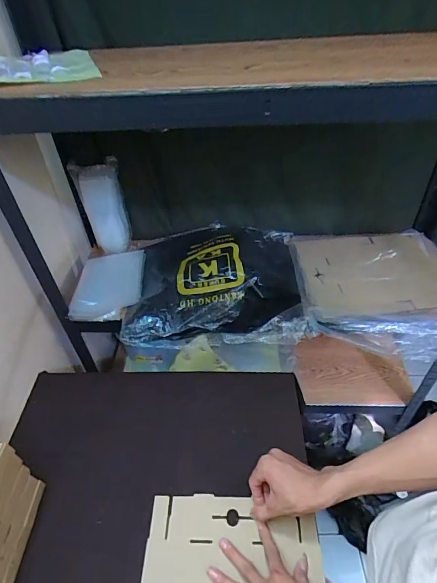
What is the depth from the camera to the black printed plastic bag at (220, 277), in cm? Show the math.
Opposite edges: (123, 318), (301, 300)
Actual size across the line of sight ~ 41.8 cm
Size in pixels = sqrt((301 - 123)**2 + (318 - 300)**2) = 179 px
Focal length ~ 360 px
Depth = focal length * actual size / size in pixels = 360 * 41.8 / 179 = 84.1 cm
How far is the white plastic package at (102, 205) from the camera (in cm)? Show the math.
Opposite edges: (92, 165), (111, 253)
Actual size across the line of sight ~ 22.3 cm
Size in pixels = sqrt((111 - 92)**2 + (253 - 165)**2) = 90 px
Depth = focal length * actual size / size in pixels = 360 * 22.3 / 90 = 89.2 cm
